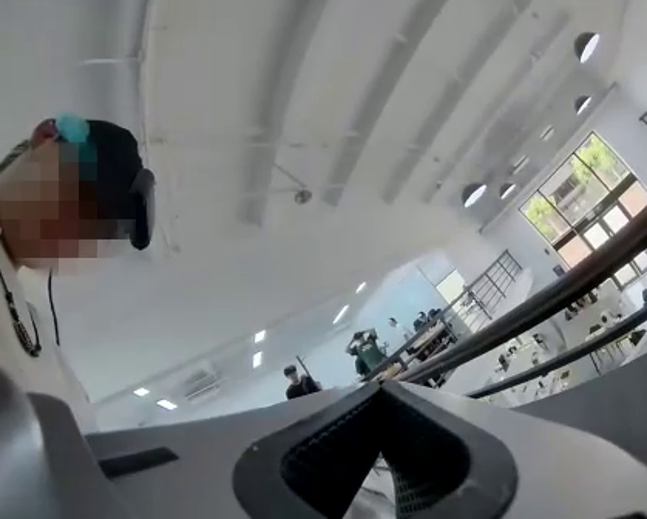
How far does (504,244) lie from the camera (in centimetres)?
576.2

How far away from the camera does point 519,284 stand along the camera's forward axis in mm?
4780

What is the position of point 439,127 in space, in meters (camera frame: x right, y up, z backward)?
(1.878, 2.338, -3.415)

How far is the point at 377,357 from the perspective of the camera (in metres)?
4.308

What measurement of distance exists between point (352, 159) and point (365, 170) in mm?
428

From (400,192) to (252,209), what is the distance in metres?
2.899

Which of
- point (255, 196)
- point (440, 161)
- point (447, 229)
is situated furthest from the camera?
point (447, 229)

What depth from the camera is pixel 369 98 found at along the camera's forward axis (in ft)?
8.991

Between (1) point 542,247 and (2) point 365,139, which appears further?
(1) point 542,247

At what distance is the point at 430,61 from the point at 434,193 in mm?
3098

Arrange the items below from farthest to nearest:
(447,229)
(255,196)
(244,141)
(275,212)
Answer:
(447,229)
(275,212)
(255,196)
(244,141)

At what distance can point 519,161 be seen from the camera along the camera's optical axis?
4368mm

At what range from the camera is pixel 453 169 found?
4622 mm

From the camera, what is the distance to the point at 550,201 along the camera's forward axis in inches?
182.29

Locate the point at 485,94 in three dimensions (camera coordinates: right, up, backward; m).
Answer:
(2.739, 3.107, -3.099)

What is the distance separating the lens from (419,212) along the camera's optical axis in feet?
17.211

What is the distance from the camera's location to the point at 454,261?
212.89 inches

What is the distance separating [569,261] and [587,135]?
3.625m

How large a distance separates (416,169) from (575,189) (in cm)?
504.3

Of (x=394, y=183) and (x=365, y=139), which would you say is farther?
(x=394, y=183)

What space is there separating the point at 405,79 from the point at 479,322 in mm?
5006

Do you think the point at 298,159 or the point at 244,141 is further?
the point at 298,159

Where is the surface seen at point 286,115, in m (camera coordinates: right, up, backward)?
(-0.435, 1.475, -2.276)
